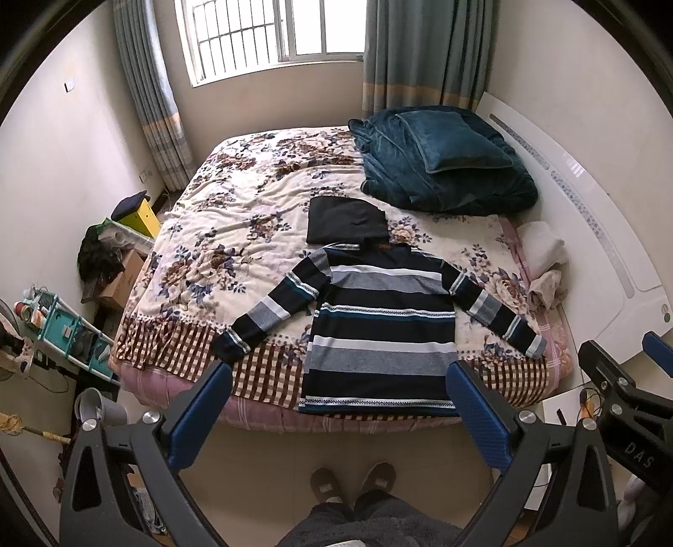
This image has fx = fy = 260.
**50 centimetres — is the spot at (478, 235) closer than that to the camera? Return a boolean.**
False

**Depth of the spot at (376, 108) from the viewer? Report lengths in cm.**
About 153.9 centimetres

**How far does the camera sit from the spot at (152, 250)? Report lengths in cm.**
About 100.9 centimetres

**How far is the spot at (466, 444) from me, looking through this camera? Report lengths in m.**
About 0.960 metres

